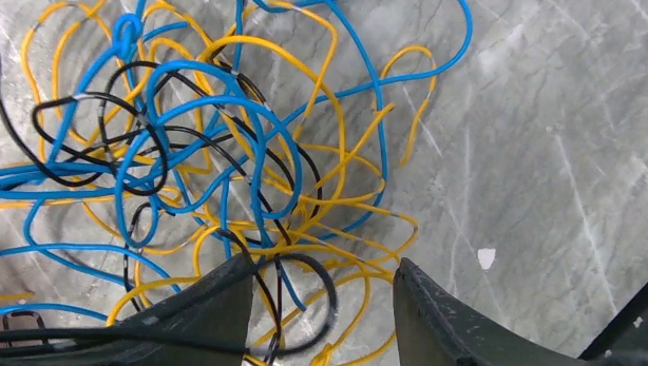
Camera distance of point (228,119)?
1. 513 millimetres
2. 286 millimetres
3. 160 millimetres
3. 160 millimetres
How far is point (54,284) from where the picture was taken?
1. 40 millimetres
2. 172 millimetres
3. 106 millimetres
4. 65 millimetres
2. 172 millimetres
So how far is point (54,284) from point (65,291) in mm?
5 millimetres
For this image, determine the depth of point (129,218).
1. 386 millimetres
2. 171 millimetres
3. 257 millimetres
4. 580 millimetres
2. 171 millimetres
Would you say point (263,44) sits under 70 millimetres away from the camera?
1. Yes
2. No
2. No
How far does the camera sit from point (65,291)?
1. 337 millimetres
2. 173 millimetres
2. 173 millimetres
Work out how far point (277,173) is from the camera's viewpoint.
1. 173 millimetres
2. 105 millimetres
3. 285 millimetres
1. 173 millimetres
